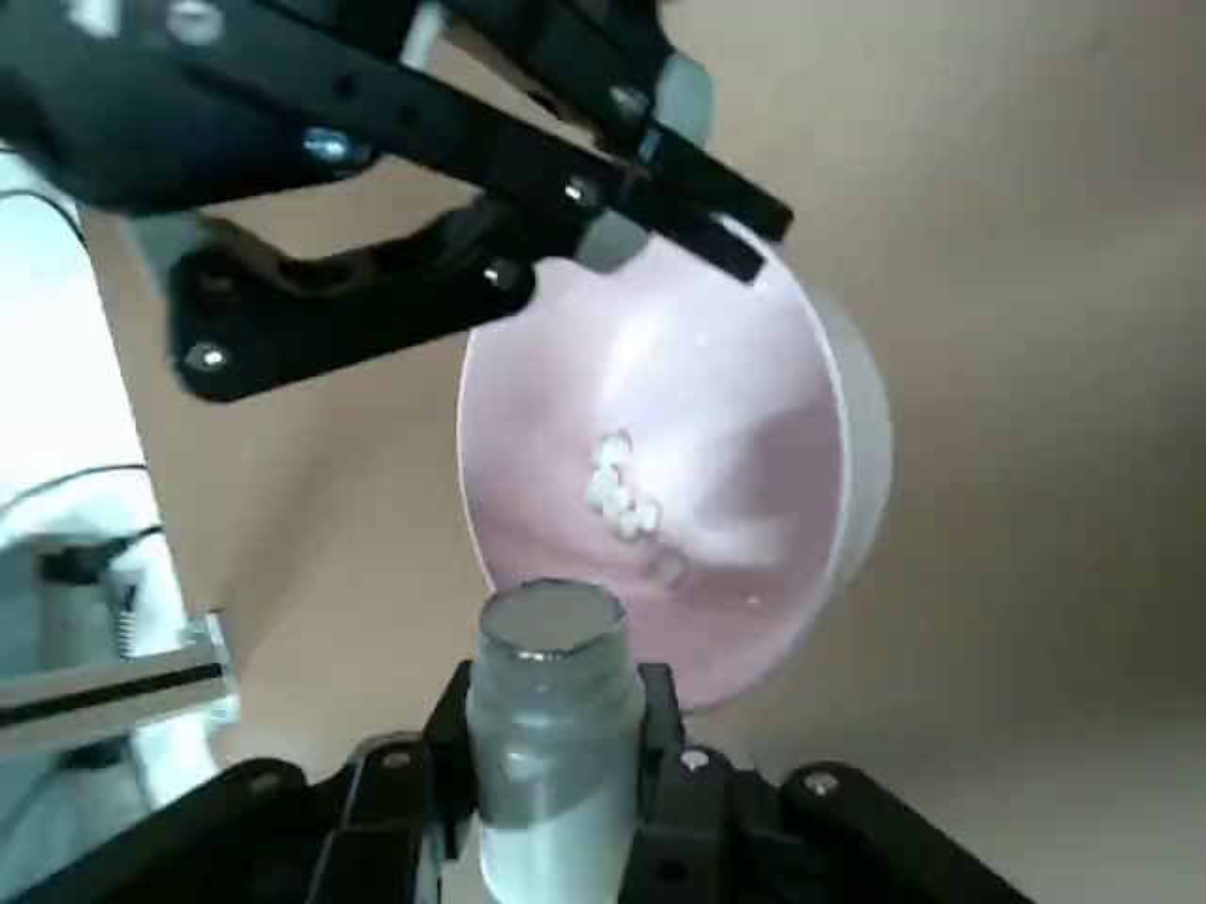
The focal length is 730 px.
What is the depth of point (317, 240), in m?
0.491
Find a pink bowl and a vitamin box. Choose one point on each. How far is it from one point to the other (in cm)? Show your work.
Pink bowl: at (651, 432), depth ≈ 21.1 cm
Vitamin box: at (558, 765), depth ≈ 11.6 cm
Difference in the image plane ≈ 6.1 cm
Depth difference = 21.1 - 11.6 = 9.5 cm
Total distance = sqrt(difference in the image plane^2 + depth difference^2) = sqrt(6.1^2 + 9.5^2) = 11.3 cm
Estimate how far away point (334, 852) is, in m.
0.081
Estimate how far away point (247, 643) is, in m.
0.494
